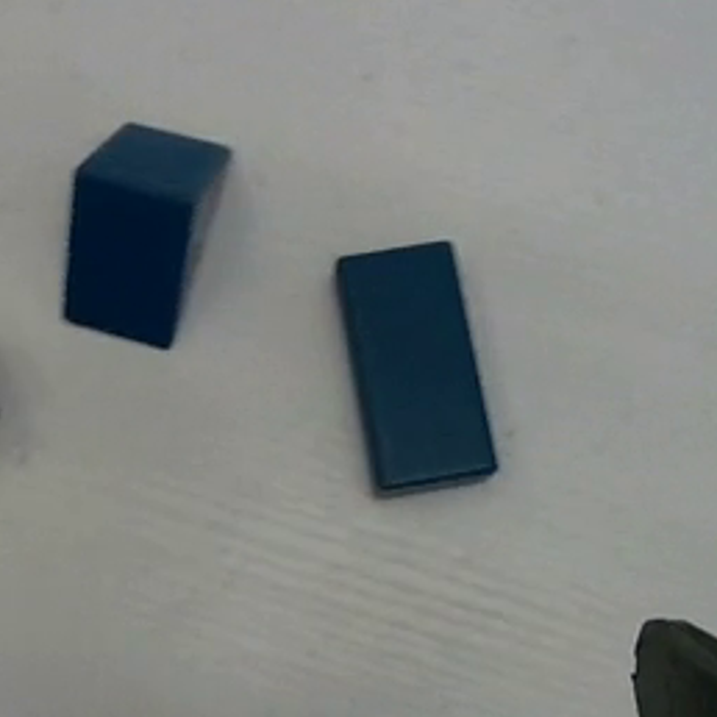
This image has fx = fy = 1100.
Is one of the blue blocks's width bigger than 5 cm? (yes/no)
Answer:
no
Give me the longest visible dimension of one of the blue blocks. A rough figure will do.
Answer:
5 cm
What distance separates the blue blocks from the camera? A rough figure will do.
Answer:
26 cm
